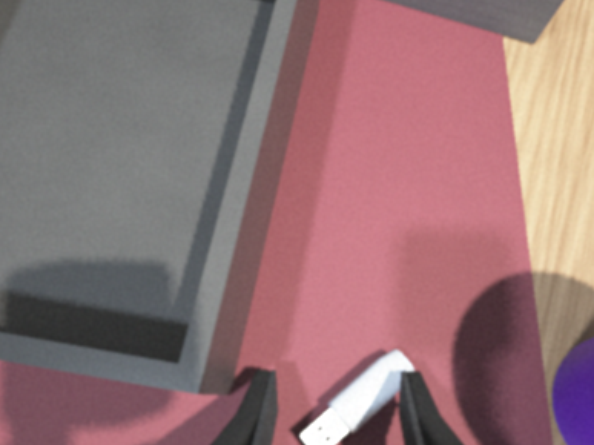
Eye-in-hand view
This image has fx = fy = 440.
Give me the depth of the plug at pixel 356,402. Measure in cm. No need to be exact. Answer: 12
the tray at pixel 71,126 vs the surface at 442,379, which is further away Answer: tray at pixel 71,126
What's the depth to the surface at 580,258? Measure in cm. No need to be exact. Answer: 15
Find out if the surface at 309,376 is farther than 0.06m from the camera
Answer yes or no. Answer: yes
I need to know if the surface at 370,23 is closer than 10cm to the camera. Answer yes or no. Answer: no
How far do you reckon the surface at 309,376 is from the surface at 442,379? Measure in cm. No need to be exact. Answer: 4
